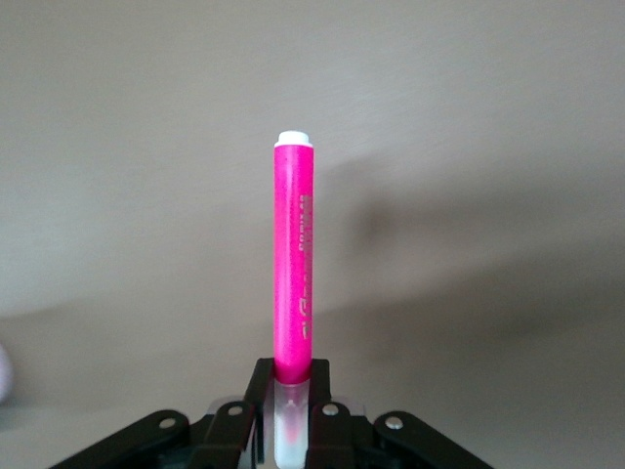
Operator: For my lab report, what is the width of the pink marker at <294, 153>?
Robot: ~1.4cm.
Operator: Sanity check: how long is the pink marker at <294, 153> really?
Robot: ~9.4cm.
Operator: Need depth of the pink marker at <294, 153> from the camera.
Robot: ~13.2cm.
